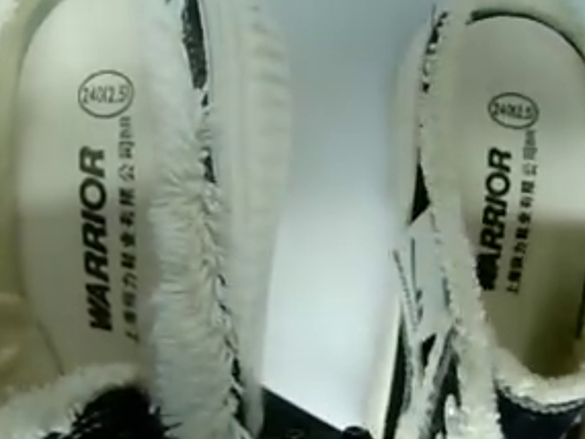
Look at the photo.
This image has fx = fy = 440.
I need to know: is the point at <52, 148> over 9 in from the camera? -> nope
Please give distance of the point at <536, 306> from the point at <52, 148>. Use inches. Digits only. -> 6.4
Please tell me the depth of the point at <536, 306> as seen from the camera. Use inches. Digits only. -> 5.5
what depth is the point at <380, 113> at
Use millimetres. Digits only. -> 167
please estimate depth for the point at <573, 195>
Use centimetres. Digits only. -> 12.7
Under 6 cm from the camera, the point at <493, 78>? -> nope
